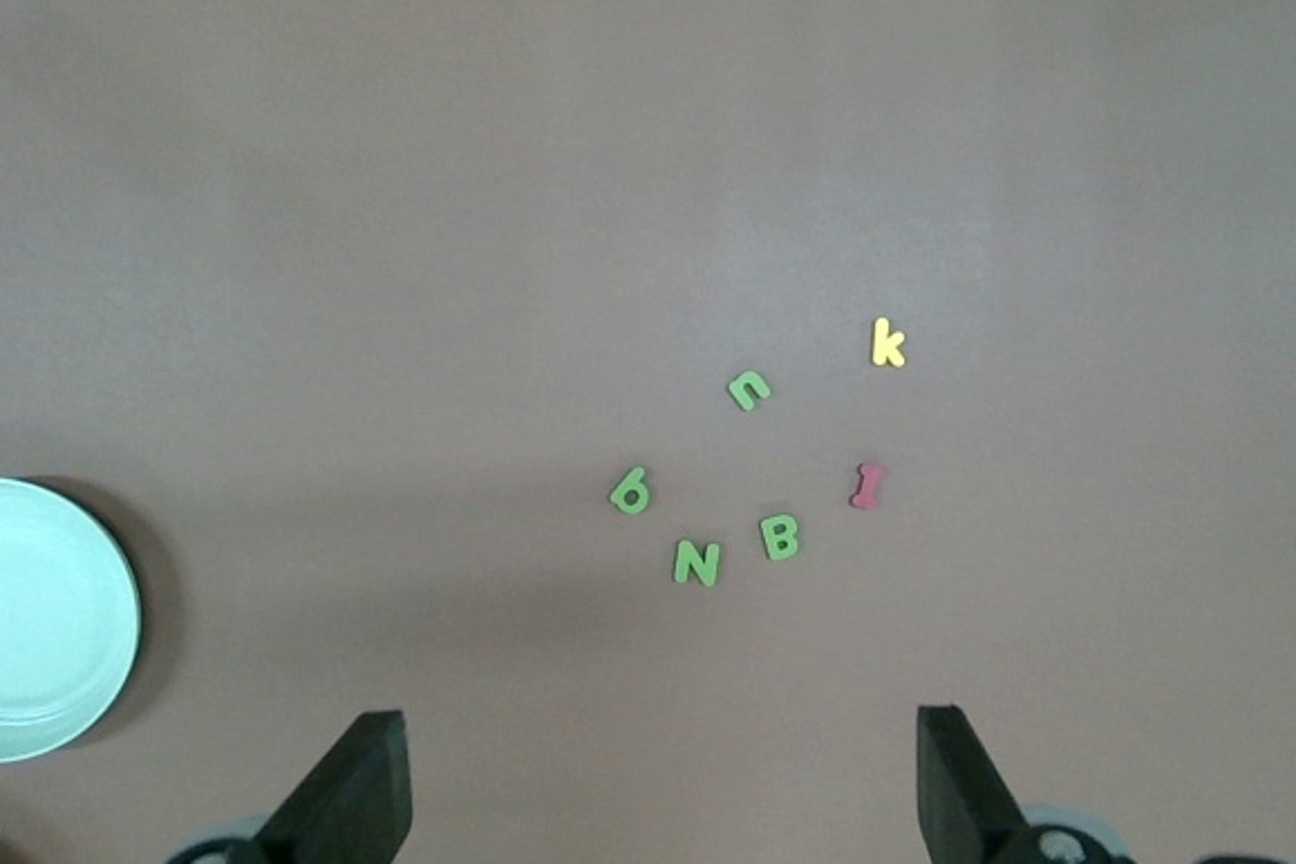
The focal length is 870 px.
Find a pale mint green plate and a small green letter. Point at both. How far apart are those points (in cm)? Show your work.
Pale mint green plate: at (68, 580), depth ≈ 60.8 cm
Small green letter: at (630, 493), depth ≈ 62.4 cm
Offset across the image ≈ 40.2 cm
Depth offset = 62.4 − 60.8 = 1.6 cm
Total distance = √(offset across the image² + depth offset²) = √(40.2² + 1.6²) = 40.2 cm
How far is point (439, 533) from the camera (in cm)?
62.5
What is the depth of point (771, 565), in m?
0.63
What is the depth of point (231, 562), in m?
0.62
